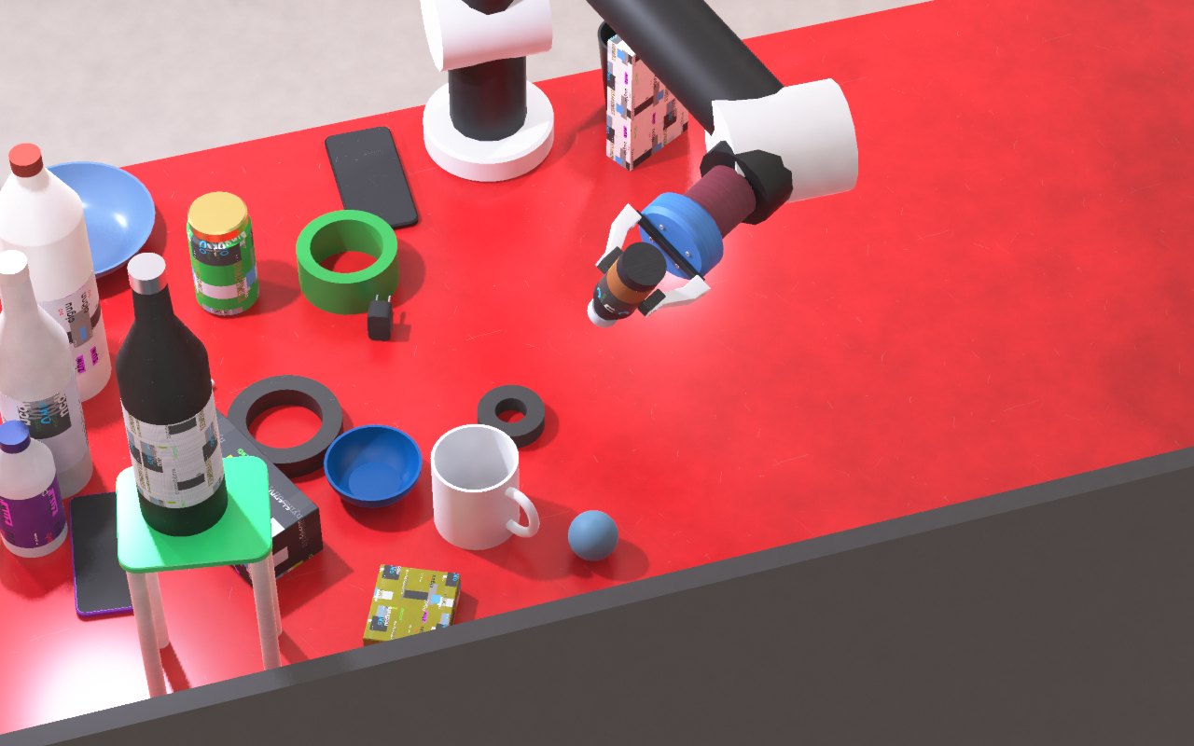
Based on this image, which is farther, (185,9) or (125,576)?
(185,9)

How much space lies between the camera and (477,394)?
116.72 inches

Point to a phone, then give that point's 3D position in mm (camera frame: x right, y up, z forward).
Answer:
(371, 175), at (-242, 212, 3155)

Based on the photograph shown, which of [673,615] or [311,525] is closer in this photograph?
[673,615]

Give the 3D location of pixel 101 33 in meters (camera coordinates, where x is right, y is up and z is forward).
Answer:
(-0.784, 0.538, 4.656)

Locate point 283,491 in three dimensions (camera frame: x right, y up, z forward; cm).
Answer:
(-29.8, -11.3, 279.8)

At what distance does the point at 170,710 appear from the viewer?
228.7 cm

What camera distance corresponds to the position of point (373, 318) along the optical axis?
2.985 m

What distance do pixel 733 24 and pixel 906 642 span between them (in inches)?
90.35

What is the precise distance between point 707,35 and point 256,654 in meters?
0.716

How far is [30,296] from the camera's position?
2.694m

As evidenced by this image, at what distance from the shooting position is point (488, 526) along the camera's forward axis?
2.812 m

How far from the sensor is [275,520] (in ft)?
9.104

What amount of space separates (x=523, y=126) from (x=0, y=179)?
1.517 meters

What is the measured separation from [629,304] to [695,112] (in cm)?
23.9

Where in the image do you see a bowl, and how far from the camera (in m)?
[373,465], 2.899 m

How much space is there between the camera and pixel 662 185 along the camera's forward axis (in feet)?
10.368

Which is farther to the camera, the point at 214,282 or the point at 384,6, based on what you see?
the point at 384,6

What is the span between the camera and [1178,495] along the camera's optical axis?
2480 millimetres
